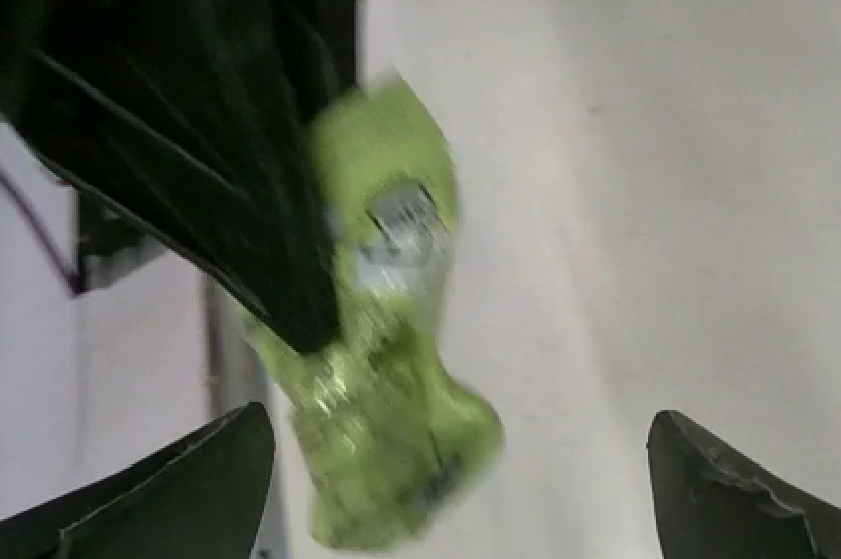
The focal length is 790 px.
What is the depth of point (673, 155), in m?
0.337
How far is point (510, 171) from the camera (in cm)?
37.5
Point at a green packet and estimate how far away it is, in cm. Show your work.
Position in the image: (395, 439)
Edge pixels: (324, 113), (404, 542)
Apparent size = sqrt((404 - 324)**2 + (542 - 113)**2) = 436 px
Real size ~ 9.4 cm
Depth = focal length * real size / apparent size = 790 * 9.4 / 436 = 17.0 cm
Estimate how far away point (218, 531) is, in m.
0.123
